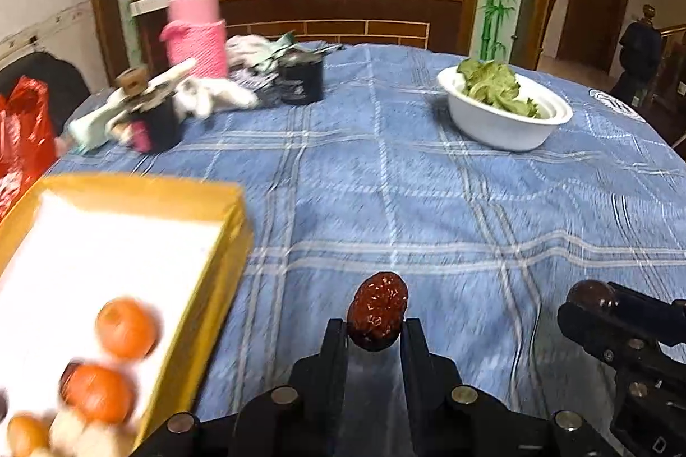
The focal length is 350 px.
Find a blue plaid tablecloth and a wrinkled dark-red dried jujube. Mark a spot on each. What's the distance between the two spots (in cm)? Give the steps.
Blue plaid tablecloth: pixel (445, 207), depth ≈ 25.5 cm
Wrinkled dark-red dried jujube: pixel (377, 311), depth ≈ 12.0 cm
Offset in the image plane ≈ 7.2 cm
Depth offset = 25.5 - 12.0 = 13.5 cm
Straight-line distance = √(offset in the image plane² + depth offset²) = √(7.2² + 13.5²) = 15.3 cm
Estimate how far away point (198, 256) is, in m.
0.207
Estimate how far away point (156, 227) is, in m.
0.219
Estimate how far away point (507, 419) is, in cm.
6.5
